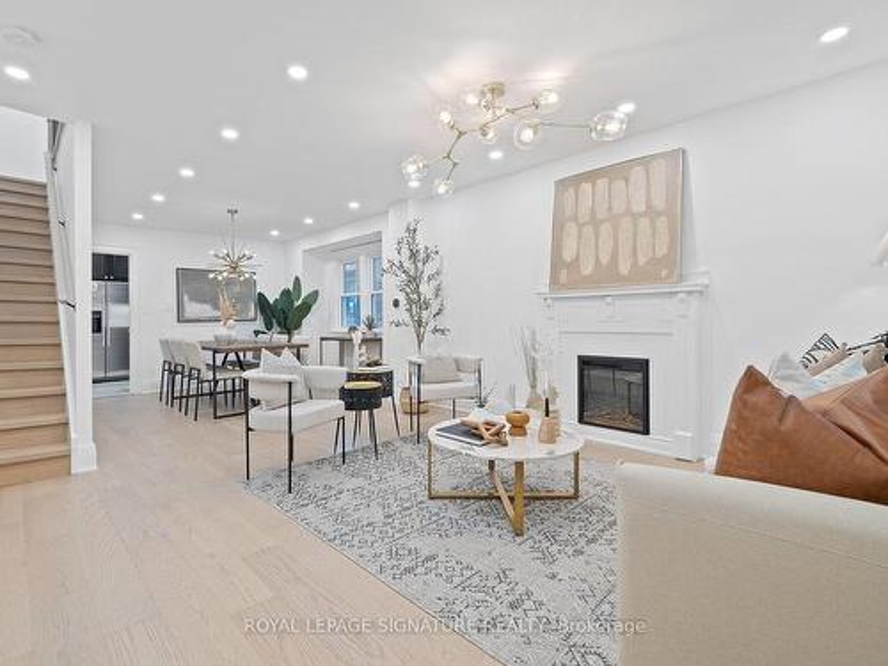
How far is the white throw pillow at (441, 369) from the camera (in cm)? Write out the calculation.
Edges: (421, 369), (458, 369)
True size ≈ 35.6 cm
Size in pixels = 458 - 421 = 37 px
Focal length ≈ 440 px
Distance = focal length * true size / size in pixels = 440 * 35.6 / 37 = 423.4 cm
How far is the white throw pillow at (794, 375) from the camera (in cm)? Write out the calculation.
Edges: (773, 360), (809, 396)
True size ≈ 17.5 cm
Size in pixels = sqrt((809 - 773)^2 + (396 - 360)^2) = 51 px
Distance = focal length * true size / size in pixels = 440 * 17.5 / 51 = 151.0 cm
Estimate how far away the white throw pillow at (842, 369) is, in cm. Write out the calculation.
Edges: (814, 383), (863, 355)
True size ≈ 22.2 cm
Size in pixels = sqrt((863 - 814)^2 + (383 - 355)^2) = 56 px
Distance = focal length * true size / size in pixels = 440 * 22.2 / 56 = 174.4 cm
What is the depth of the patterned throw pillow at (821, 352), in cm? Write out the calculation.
Edges: (833, 337), (804, 366)
True size ≈ 26.0 cm
Size in pixels = sqrt((833 - 804)^2 + (366 - 337)^2) = 41 px
Distance = focal length * true size / size in pixels = 440 * 26.0 / 41 = 279.0 cm
